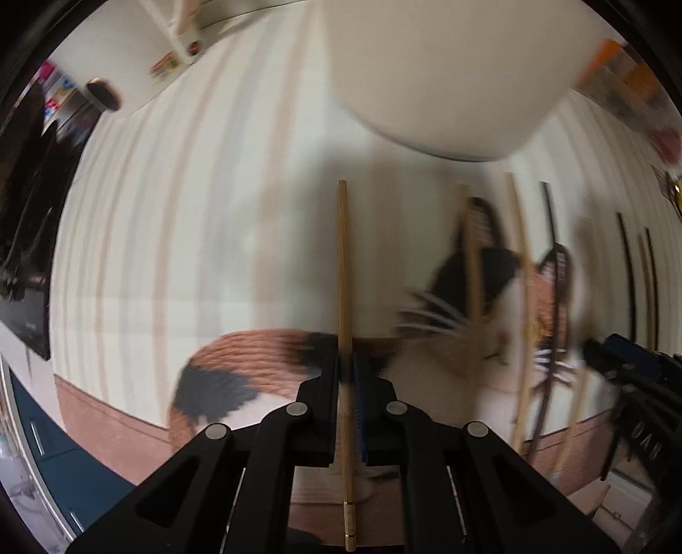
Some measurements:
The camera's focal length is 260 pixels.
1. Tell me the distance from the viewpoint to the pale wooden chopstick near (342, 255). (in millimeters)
144 millimeters
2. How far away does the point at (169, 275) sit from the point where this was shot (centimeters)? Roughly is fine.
14 centimeters
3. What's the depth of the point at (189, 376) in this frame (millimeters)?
128 millimeters
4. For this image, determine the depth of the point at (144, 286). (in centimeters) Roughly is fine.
13 centimeters
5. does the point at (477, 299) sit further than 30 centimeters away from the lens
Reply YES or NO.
NO
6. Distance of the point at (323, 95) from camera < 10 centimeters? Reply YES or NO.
NO
